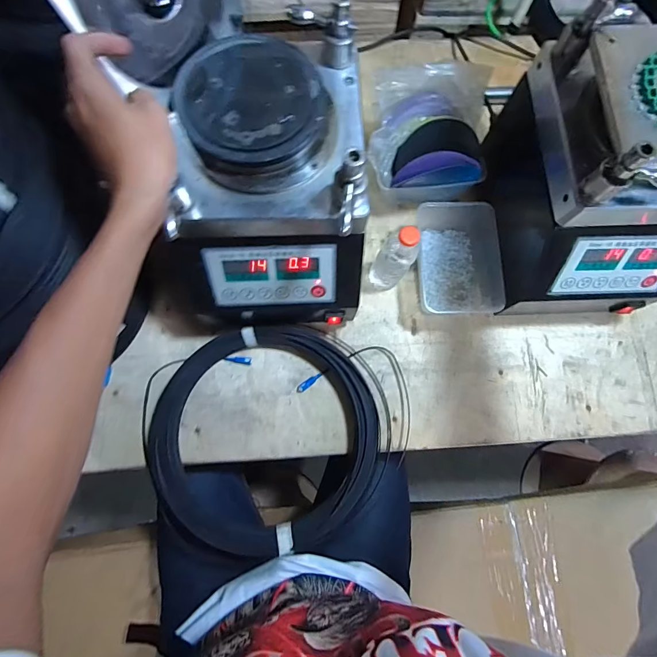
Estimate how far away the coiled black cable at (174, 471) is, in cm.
54.2
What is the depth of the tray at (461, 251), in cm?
59.5
